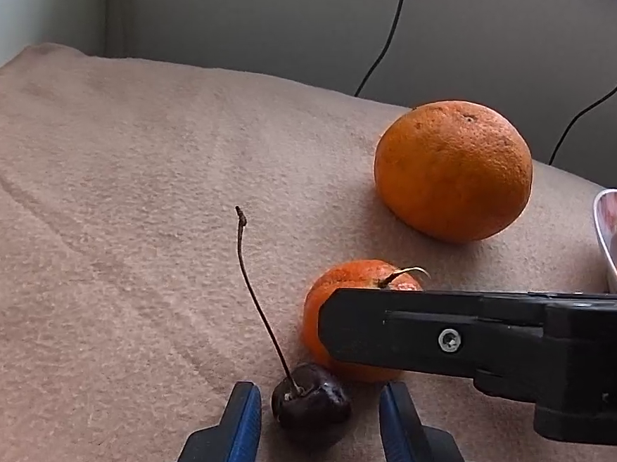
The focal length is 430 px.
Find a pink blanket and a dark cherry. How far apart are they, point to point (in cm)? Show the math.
Pink blanket: pixel (30, 309), depth ≈ 12.0 cm
Dark cherry: pixel (312, 407), depth ≈ 11.4 cm
Gap across the image ≈ 9.7 cm
Depth gap = 12.0 - 11.4 = 0.6 cm
Straight-line distance = √(gap across the image² + depth gap²) = √(9.7² + 0.6²) = 9.7 cm
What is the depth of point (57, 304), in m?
0.12
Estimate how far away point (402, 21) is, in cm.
33.4
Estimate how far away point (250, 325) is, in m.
0.14
